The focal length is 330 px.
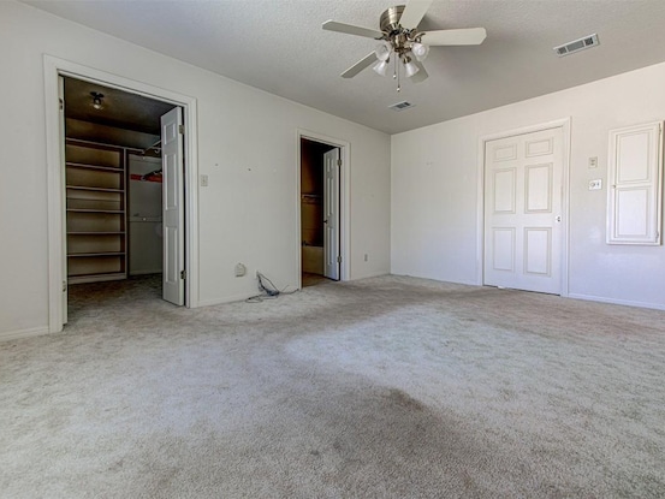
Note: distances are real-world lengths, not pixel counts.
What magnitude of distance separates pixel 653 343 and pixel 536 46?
8.73 feet

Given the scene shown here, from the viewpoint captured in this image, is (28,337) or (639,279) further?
(639,279)

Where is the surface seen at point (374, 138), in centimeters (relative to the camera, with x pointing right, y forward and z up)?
(73, 570, 190)

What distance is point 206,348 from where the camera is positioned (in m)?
2.37

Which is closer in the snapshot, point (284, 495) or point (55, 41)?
point (284, 495)

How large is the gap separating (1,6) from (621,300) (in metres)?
6.17

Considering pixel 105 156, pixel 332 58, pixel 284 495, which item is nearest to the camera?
pixel 284 495

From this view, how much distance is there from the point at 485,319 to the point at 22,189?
12.8 ft

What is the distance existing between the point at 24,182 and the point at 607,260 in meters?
5.62

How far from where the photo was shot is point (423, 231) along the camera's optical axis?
18.2 feet

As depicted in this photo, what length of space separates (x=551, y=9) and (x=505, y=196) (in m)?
2.53

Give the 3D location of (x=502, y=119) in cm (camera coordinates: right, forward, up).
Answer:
(236, 456, 181)

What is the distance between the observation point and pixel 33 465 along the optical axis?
1.21 meters

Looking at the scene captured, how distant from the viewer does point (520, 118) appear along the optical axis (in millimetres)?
4388

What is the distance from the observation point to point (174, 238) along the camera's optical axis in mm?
3754

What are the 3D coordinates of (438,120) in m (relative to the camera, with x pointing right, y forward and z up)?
(1.65, 5.14, 2.00)

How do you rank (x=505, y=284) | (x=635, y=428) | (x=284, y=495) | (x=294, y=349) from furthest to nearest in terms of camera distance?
(x=505, y=284) → (x=294, y=349) → (x=635, y=428) → (x=284, y=495)

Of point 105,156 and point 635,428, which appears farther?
point 105,156

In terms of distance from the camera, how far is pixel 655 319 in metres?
2.97

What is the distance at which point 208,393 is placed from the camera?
171 centimetres

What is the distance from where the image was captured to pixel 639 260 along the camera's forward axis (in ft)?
11.4

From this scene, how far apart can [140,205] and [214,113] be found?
10.7 feet

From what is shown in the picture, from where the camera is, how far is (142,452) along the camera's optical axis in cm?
127
